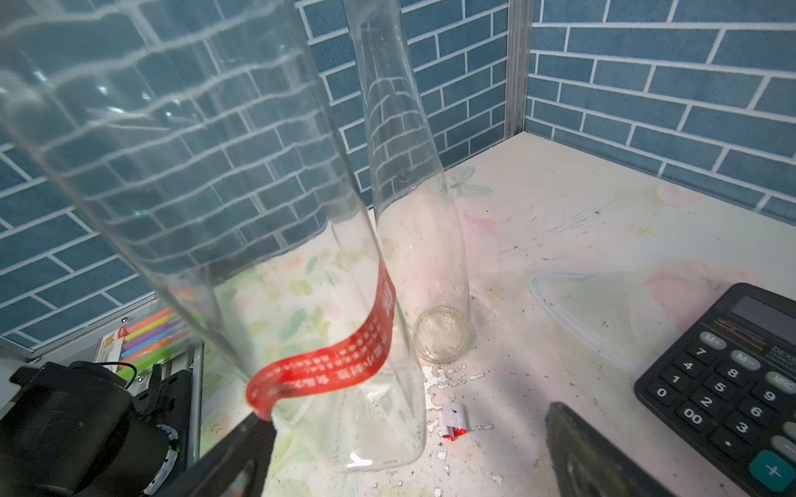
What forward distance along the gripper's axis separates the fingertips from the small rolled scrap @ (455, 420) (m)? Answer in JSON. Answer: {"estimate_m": 0.113}
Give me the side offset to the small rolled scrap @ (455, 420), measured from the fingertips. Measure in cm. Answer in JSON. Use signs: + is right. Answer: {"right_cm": 5.0}
